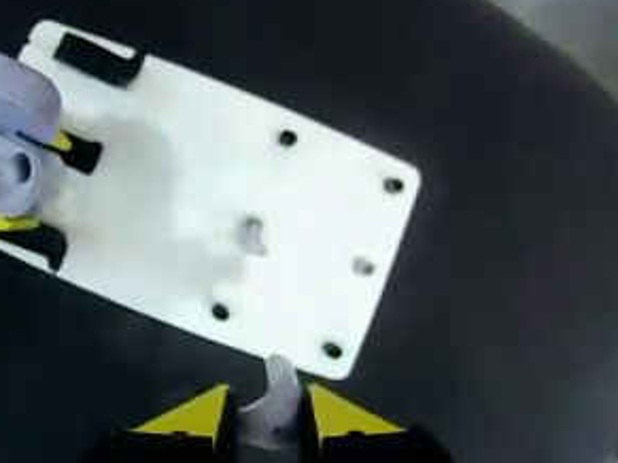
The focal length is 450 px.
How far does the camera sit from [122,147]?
0.268m

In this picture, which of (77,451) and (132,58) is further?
(77,451)

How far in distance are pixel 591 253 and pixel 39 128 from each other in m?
0.429

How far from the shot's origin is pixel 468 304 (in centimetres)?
33.2

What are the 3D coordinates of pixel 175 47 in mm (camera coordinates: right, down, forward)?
(-90, -126, 280)

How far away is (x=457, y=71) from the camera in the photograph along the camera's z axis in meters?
0.329

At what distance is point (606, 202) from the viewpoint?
0.368 m

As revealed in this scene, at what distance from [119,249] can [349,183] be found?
0.157 m

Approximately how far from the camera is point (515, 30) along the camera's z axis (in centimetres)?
34.3

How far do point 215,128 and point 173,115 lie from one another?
0.029m

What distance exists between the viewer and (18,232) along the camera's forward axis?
0.767ft

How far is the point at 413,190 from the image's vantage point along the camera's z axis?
1.026 feet

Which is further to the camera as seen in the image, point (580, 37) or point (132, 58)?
point (580, 37)

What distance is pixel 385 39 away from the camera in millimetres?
314

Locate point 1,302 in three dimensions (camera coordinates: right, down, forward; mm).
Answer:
(-211, 49, 254)

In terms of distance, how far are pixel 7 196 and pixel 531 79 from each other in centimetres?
39.0

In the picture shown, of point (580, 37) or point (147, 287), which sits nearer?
point (147, 287)

